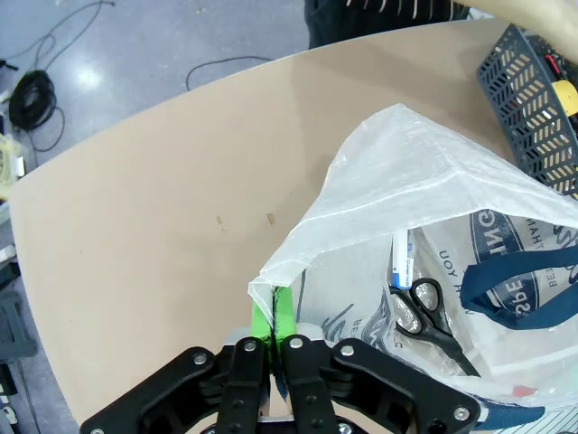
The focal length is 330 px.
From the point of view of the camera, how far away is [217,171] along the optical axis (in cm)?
36.9

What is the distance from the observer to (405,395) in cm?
8.3

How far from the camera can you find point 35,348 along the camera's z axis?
4.360ft

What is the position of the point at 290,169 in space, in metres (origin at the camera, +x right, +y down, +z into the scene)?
(-0.006, -0.073, 0.371)

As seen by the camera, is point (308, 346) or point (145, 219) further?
point (145, 219)

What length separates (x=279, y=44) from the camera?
54.40 inches

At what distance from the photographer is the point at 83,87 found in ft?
4.489

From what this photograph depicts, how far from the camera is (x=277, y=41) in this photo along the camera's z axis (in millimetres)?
1384

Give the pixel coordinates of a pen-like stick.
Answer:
[397, 262]

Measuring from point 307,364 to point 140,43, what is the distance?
6.047 feet

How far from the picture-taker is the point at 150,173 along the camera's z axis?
1.206 ft

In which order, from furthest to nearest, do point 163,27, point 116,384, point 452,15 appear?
point 163,27 > point 452,15 > point 116,384

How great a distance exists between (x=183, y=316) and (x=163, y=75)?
1421mm

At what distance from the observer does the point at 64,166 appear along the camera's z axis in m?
0.365

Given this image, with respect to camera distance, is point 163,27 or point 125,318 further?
point 163,27

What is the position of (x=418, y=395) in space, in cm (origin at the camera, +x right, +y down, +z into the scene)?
(3.5, 4.7, 8.1)

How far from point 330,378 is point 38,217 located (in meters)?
0.460

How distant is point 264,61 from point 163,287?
4.371 ft
